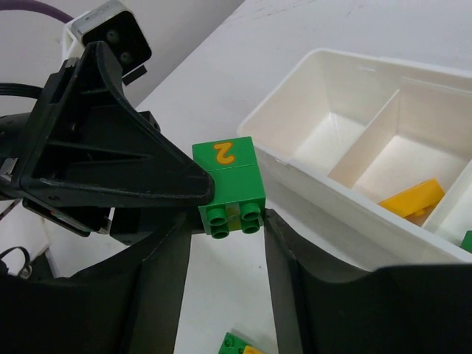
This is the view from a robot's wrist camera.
Q1. Asked which side of the yellow lego located at (411, 202) the small green square plastic brick located at (233, 344) is on, which answer would be a lie, right or left?
A1. Right.

Q2. If the picture loses rows of pixels from its top, does the small green square plastic brick located at (233, 344) outlast the yellow lego located at (411, 202)?
A2. Yes.

Q3. Would a gripper moving from the yellow lego located at (411, 202) to the small green square plastic brick located at (233, 344) need to go rightward in the frame?
A3. No.

